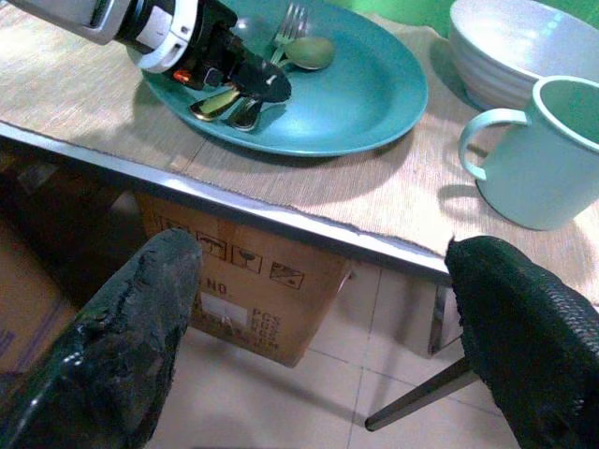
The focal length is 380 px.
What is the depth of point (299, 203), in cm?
25.7
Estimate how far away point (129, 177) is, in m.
0.253
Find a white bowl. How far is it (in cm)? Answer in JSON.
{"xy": [508, 44], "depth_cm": 39.3}
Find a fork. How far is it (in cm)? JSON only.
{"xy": [292, 27], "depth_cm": 36.0}
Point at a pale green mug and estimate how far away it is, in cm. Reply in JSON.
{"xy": [539, 177], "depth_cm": 24.3}
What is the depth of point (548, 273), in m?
0.073
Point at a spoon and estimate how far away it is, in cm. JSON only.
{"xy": [311, 51], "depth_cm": 34.2}
